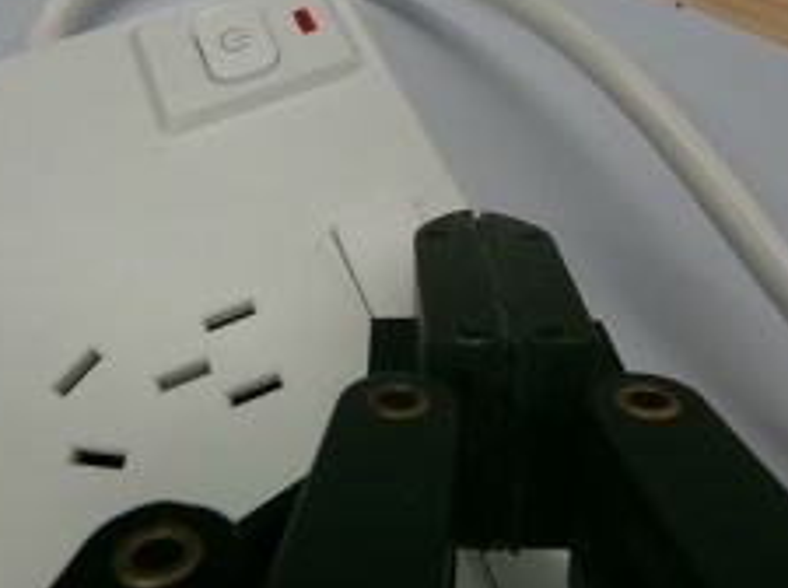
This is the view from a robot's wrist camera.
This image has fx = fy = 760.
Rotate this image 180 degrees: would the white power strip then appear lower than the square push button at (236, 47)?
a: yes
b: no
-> b: no
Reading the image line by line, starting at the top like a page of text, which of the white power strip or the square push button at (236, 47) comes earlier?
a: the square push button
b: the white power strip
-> a: the square push button
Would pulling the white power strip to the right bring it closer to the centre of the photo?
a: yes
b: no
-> a: yes
